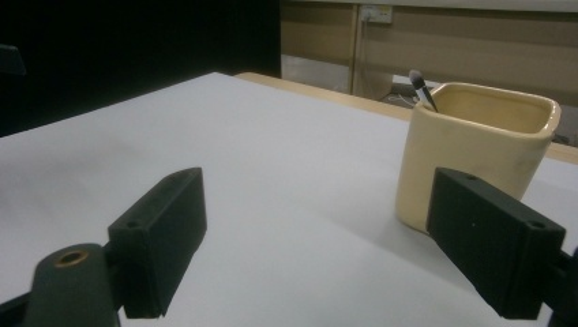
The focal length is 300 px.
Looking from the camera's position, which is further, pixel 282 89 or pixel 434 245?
pixel 282 89

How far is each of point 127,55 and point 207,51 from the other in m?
0.338

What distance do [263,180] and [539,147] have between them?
0.774 feet

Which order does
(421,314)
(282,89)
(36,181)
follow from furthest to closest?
(282,89) → (36,181) → (421,314)

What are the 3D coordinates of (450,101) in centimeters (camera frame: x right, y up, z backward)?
(13.9, 5.3, -25.3)

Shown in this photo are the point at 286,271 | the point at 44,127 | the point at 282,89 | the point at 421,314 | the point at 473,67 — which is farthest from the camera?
the point at 473,67

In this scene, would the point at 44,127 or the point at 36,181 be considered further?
the point at 44,127

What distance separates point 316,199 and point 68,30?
2.679 feet

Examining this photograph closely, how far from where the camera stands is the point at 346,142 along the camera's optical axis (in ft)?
1.287

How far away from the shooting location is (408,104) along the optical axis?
1.941 metres

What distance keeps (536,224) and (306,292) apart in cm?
17.6

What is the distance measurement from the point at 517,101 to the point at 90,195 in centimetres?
40.6

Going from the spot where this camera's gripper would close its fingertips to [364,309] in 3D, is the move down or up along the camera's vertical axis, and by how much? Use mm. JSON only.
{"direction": "down", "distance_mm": 94}

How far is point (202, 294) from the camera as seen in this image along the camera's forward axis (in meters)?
0.216

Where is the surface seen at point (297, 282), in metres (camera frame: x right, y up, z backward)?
(0.007, -0.089, -0.222)

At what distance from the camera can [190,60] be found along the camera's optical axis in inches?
43.03

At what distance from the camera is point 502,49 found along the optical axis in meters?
1.260

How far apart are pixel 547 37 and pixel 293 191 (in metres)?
1.422

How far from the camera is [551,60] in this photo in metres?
1.188

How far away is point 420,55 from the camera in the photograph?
145.1cm

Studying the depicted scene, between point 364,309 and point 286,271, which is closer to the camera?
point 364,309

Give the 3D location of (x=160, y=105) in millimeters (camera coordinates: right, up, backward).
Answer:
(-226, 102, -519)

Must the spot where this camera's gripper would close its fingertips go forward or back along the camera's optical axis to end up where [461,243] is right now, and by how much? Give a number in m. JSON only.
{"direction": "back", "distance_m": 0.028}

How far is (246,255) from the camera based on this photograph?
0.803 ft

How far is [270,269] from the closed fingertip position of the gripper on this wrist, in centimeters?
14.4

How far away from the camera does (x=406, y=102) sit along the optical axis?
195.4 centimetres

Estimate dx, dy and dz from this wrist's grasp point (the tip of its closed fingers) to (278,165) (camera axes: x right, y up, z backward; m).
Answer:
(-0.021, 0.004, -0.239)
